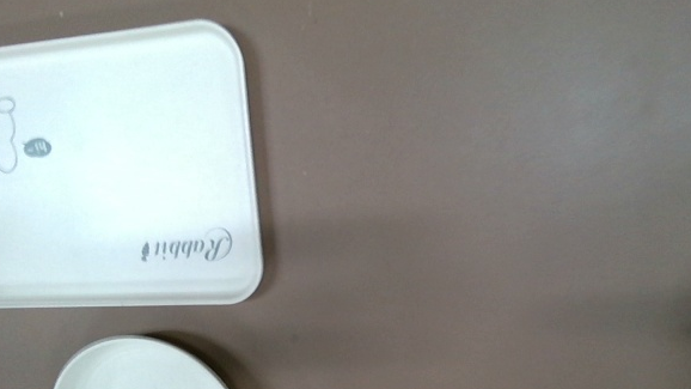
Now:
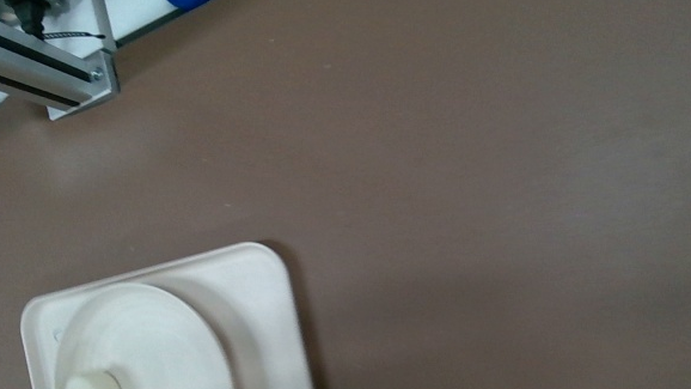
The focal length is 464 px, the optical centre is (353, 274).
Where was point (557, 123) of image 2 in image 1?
out of view
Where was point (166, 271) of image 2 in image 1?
[104, 44]
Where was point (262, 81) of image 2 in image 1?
out of view
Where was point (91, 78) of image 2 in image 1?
out of view
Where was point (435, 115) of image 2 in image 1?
out of view
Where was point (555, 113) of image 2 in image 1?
out of view
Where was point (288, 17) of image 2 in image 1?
out of view
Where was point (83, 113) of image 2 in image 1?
out of view
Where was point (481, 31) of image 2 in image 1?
out of view
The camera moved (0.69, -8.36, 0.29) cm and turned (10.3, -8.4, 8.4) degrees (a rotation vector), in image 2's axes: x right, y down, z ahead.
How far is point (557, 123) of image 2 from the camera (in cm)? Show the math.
In image 1: out of view, so can't triangulate
Depth by eye ≈ 31.4 cm
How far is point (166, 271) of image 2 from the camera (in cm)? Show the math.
In image 1: (104, 44)
Lens distortion: small
Corrected for the turn = (104, 44) rotated by (-10.3, 8.4, -8.4) degrees = (177, 180)
Disparity in y = 180 - 271 = -91 px
Pixels from centre = 180 - 274 = -94 px
Depth = (focal length × move down - pixels from centre × move ahead) / disparity = (464 × (-8.36) - (-94) × 0.29) / (-91) = (-3879.04 - (-27.26)) / (-91) = -3851.78 / (-91) = 42.3 cm
